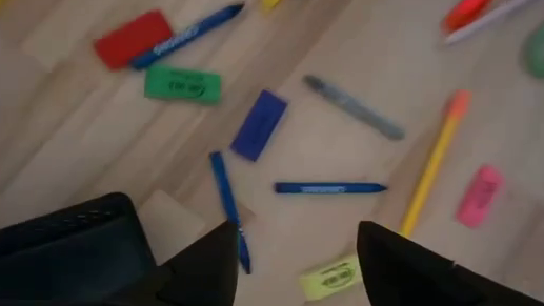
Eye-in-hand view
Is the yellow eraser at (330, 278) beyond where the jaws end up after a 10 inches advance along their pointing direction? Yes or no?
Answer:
No
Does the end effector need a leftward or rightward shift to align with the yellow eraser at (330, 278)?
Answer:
Right
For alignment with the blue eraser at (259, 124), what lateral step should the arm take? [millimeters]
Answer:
Left: 20 millimeters
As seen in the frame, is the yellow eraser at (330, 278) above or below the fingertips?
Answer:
Below
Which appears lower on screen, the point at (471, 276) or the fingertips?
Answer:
The point at (471, 276)
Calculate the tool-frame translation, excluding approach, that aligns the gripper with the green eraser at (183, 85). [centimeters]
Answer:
Left: 6.9 centimeters, up: 3.8 centimeters
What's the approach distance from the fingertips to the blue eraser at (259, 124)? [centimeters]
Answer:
14.1 centimeters
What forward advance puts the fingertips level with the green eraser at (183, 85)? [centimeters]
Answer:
13.5 centimeters
